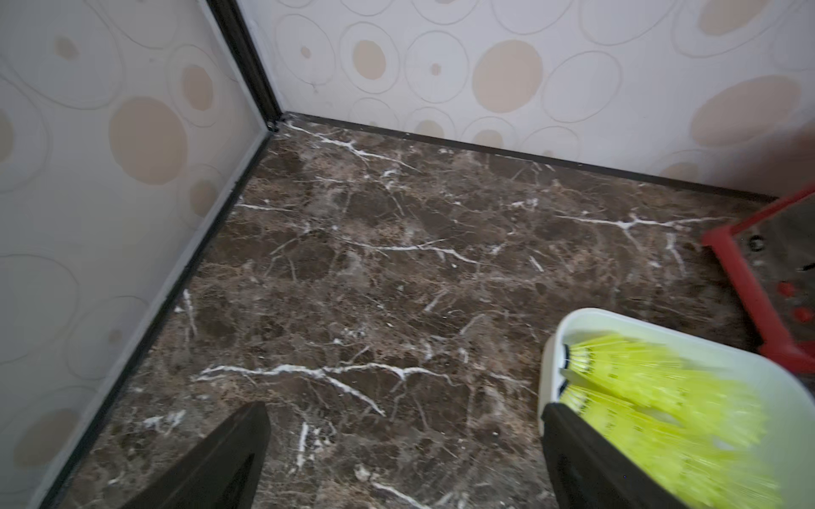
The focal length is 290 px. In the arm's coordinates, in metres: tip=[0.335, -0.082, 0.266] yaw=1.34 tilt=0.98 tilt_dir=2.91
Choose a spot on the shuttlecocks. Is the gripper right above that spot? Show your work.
Shuttlecocks: at (661, 396)
Spot straight below the gripper: (404, 423)
Error right in the image ~ 0.264 m
Error up in the image ~ 0.021 m
Image right, in the arm's axes = (cos(yaw), sin(yaw)) = (cos(1.34), sin(1.34)) = (0.229, 0.973)
Image up, in the arm's axes = (-sin(yaw), cos(yaw)) = (-0.973, 0.229)
Move = error right * image right + error up * image up = 0.264 * (0.229, 0.973) + 0.021 * (-0.973, 0.229) = (0.040, 0.262) m
New position = tip + move = (0.335, -0.082) + (0.040, 0.262) = (0.375, 0.180) m
Distance to move = sqrt(0.040**2 + 0.262**2) = 0.265 m
Lined up (within 0.02 m)? 0.265 >= 0.02, so no
